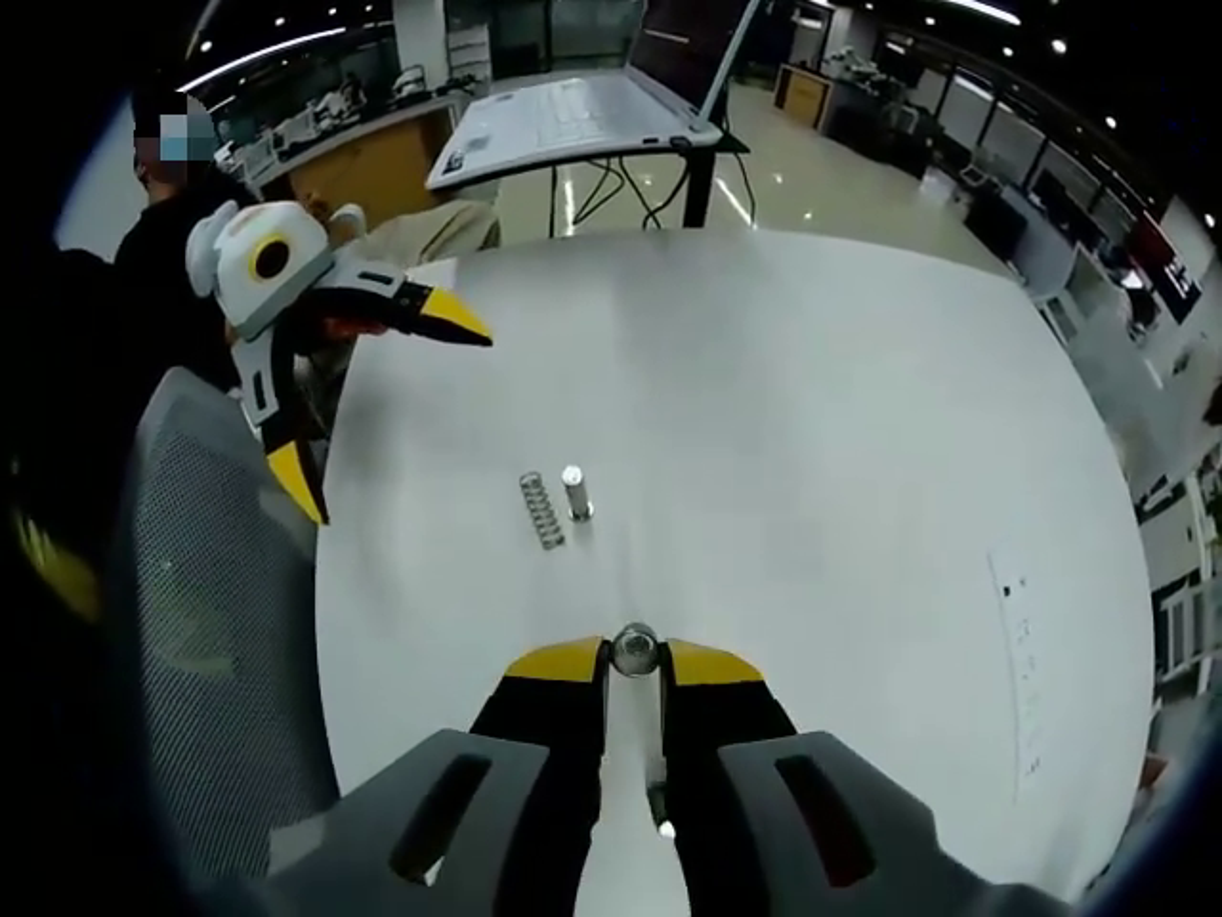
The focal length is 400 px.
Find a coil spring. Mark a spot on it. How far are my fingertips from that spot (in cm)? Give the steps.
Where the fingertips would meet: at (638, 652), depth ≈ 12.5 cm
Coil spring: at (537, 497), depth ≈ 27.1 cm
Ahead = object depth - fingertip depth = 27.1 - 12.5 = 14.6 cm
Right of the fingertips ≈ -6.5 cm
Down from the fingertips ≈ -4.1 cm
Distance = √(ahead² + right² + down²) = √(14.6² + (-6.5)² + (-4.1)²) = 16.5 cm
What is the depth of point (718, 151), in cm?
28.3
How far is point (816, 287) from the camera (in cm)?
39.3
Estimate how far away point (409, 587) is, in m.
0.24
